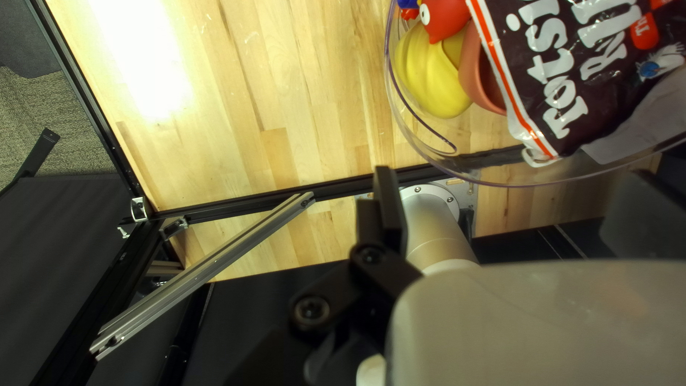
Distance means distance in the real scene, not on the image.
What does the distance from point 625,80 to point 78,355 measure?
1.700ft

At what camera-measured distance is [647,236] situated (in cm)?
12.1

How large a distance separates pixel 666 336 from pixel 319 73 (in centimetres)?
45.0

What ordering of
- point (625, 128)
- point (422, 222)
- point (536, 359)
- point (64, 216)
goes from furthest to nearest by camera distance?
point (64, 216) > point (422, 222) > point (625, 128) > point (536, 359)

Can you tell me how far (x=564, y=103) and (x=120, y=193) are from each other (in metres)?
1.443

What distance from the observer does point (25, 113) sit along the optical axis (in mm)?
1414

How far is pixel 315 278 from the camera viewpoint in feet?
2.991

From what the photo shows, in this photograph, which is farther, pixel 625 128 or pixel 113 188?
pixel 113 188

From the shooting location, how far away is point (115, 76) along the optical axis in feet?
1.499

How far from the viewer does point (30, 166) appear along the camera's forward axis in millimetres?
1523

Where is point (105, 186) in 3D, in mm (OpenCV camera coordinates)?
(-882, -18, 1425)

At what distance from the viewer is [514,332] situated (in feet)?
0.214

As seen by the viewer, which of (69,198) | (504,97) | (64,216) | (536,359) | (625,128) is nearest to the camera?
(536,359)

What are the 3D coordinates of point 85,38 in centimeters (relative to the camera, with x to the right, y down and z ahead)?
(-29.0, -17.4, 43.2)

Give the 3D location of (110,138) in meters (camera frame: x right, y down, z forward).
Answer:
(-0.302, -0.069, 0.499)

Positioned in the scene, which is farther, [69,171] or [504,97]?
[69,171]

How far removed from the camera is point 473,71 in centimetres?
28.4

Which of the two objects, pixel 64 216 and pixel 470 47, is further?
pixel 64 216

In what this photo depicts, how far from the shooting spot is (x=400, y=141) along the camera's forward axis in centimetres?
53.2

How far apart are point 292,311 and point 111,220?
1.338m

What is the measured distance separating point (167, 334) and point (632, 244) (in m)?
0.870

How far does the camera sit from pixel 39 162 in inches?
59.72

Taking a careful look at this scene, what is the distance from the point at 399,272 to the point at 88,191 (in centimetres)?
161.9
